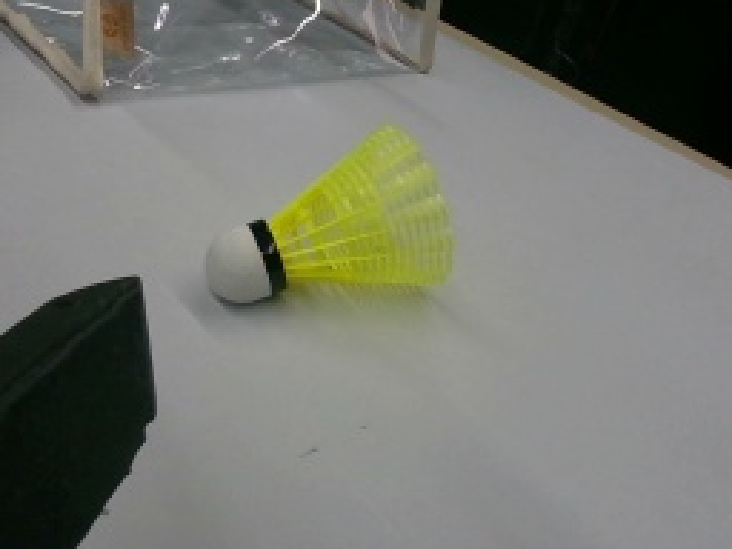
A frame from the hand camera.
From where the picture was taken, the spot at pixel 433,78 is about 0.457 meters away.
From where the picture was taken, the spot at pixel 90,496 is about 0.073 meters away.
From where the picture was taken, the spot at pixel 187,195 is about 0.272 meters away.
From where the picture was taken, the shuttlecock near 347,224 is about 0.211 meters away.
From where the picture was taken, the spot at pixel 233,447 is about 0.178 meters away.
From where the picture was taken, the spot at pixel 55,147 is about 0.281 meters away.
